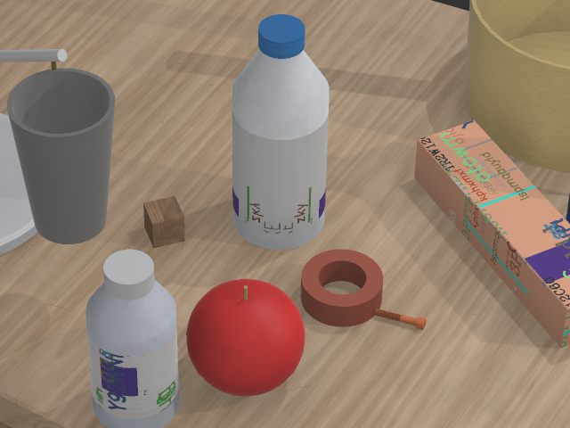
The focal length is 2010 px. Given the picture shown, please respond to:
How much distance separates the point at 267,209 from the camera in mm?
1351

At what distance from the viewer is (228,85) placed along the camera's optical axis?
150.6 cm

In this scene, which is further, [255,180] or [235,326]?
[255,180]

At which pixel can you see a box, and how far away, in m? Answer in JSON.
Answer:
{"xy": [501, 219], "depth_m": 1.345}

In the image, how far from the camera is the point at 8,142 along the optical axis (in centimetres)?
143.3

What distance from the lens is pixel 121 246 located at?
137.5 cm

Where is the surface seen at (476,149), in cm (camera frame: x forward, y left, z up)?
(139.8, -13.3, 4.5)

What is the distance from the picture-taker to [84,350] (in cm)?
130.3

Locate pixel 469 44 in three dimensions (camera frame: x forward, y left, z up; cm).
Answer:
(145.0, -13.4, 12.3)

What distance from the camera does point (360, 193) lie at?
141.8 centimetres

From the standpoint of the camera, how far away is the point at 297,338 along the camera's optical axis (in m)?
1.248

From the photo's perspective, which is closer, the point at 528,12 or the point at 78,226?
the point at 78,226

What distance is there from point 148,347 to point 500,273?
0.277 m

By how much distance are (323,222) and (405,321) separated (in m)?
0.111

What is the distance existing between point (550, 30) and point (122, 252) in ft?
1.619

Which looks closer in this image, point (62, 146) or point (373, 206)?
point (62, 146)

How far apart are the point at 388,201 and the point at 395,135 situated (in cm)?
7.3

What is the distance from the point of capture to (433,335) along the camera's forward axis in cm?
131.7

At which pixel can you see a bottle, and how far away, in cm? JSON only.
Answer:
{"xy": [133, 345], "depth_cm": 119.7}
